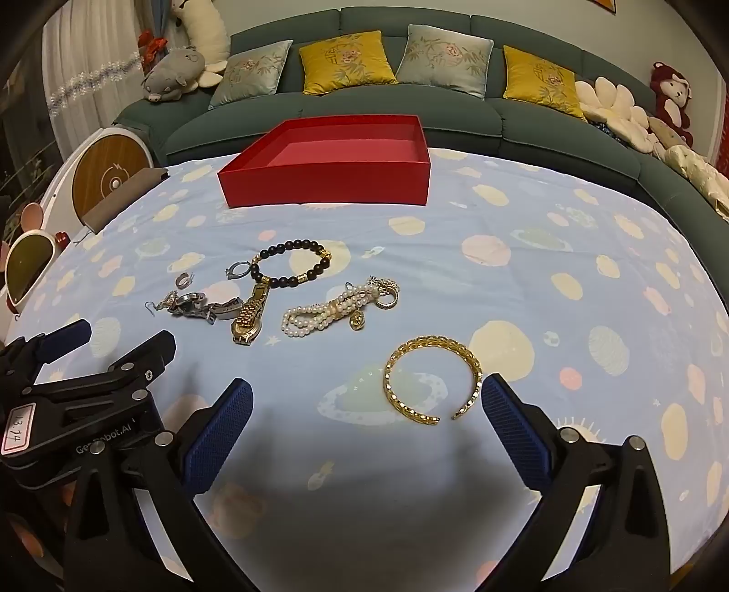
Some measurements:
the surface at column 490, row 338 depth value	6.8 inches
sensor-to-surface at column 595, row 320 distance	6.8 inches
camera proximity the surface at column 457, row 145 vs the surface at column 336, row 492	The surface at column 336, row 492
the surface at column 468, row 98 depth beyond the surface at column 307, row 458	26.7 inches
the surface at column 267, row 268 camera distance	9.0 inches
